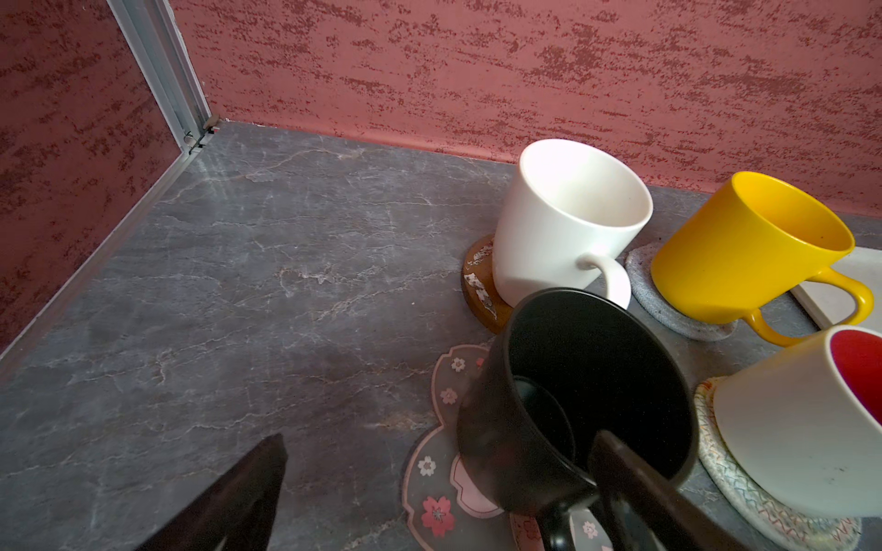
1. teleop check: sideways distance from claw to the grey woven round at (665,309)?
Right: 8.4 inches
2. Please give the horizontal and the vertical move that line up the jaws with the white mug at (563,219).
Right: 2.7 inches / up: 1.5 inches
3. how far is the yellow mug at (744,248) off the gripper centerline, left or right?
Right: 8.7 inches
4. Is the wooden disc at (479,286) inside 10 inches of the manipulator's finger tips? True or false?
True
5. Estimate how much forward motion is left before the fingertips draw even with the yellow mug at (744,248).
Roughly 5.6 inches
